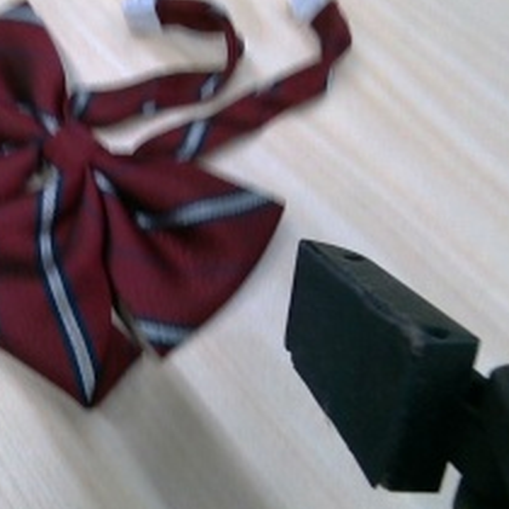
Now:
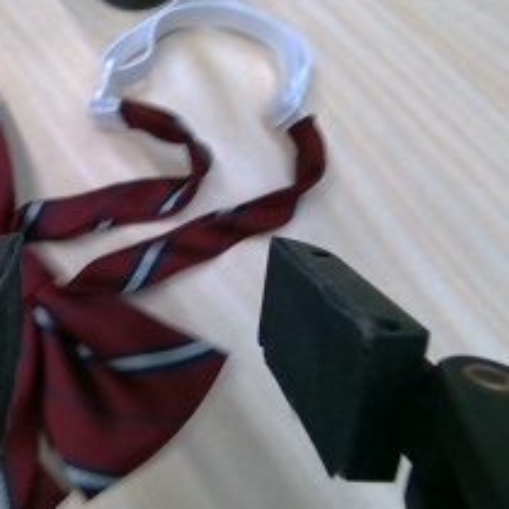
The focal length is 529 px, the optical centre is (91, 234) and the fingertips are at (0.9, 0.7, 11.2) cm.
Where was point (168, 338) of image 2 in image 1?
[227, 189]
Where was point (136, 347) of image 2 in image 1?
[198, 203]
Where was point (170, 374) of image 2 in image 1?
[234, 222]
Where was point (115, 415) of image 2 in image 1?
[179, 272]
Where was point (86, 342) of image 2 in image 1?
[143, 207]
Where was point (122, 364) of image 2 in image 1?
[185, 219]
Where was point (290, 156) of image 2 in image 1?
[315, 43]
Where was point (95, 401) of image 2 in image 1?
[159, 259]
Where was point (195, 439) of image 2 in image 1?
[261, 292]
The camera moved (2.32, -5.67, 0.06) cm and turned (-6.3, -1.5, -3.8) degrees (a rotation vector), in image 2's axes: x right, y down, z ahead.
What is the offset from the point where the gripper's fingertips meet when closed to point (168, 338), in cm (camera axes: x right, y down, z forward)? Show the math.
Same point in image 1: (227, 189)
Lens distortion: small
Without the rotation = (227, 189) rotated by (6.3, 1.5, 3.8) degrees = (249, 139)
Disparity in y = 139 − 338 = -199 px
Pixels from centre = 139 − 234 = -95 px
Depth = (focal length × move down − pixels from centre × move ahead) ÷ disparity = (529 × (-5.67) − (-95) × 0.06) ÷ (-199) = (-2999.43 − (-5.7)) ÷ (-199) = -2993.73 ÷ (-199) = 15.0 cm
Right of the camera = (x − centre x) × depth ÷ focal length = (168 − 91) × 15.0 ÷ 529 = 2.2 cm
Down from the camera = (y − centre y) × depth ÷ focal length = (338 − 234) × 15.0 ÷ 529 = 2.9 cm
From the fingertips = (right, down, depth) − fingertips = (2.2, 2.9, 15.0) − (0.9, 0.7, 11.2) = (1.3, 2.2, 3.8) cm
Between the fingers? no
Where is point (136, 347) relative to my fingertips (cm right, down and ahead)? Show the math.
Same point in image 1: (198, 203)
Lens distortion: small
Without the rotation = (198, 203) rotated by (6.3, 1.5, 3.8) degrees = (218, 152)
Disparity in y = 152 − 347 = -195 px
Pixels from centre = 152 − 234 = -82 px
Depth = (focal length × move down − pixels from centre × move ahead) ÷ disparity = (529 × (-5.67) − (-82) × 0.06) ÷ (-195) = (-2999.43 − (-4.92)) ÷ (-195) = -2994.51 ÷ (-195) = 15.4 cm
Right of the camera = (x − centre x) × depth ÷ focal length = (136 − 91) × 15.4 ÷ 529 = 1.3 cm
Down from the camera = (y − centre y) × depth ÷ focal length = (347 − 234) × 15.4 ÷ 529 = 3.3 cm
From the fingertips = (right, down, depth) − fingertips = (1.3, 3.3, 15.4) − (0.9, 0.7, 11.2) = (0.4, 2.6, 4.2) cm
Between the fingers? no
